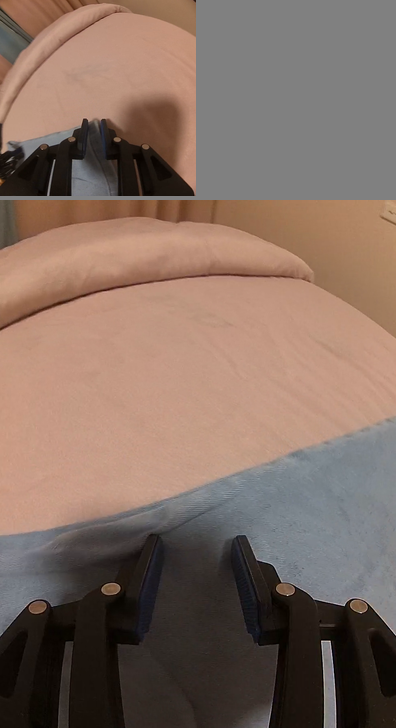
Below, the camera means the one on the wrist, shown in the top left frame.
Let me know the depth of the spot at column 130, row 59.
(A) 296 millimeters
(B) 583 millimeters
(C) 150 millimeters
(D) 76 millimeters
(C) 150 millimeters
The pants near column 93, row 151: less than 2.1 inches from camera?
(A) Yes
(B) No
(B) No
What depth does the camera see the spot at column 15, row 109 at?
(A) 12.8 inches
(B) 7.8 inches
(A) 12.8 inches
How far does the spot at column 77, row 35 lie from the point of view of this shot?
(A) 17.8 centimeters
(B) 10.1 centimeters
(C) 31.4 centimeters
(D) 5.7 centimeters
(C) 31.4 centimeters
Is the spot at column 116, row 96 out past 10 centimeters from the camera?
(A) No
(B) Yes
(B) Yes
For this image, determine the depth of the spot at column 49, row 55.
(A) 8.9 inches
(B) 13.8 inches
(B) 13.8 inches
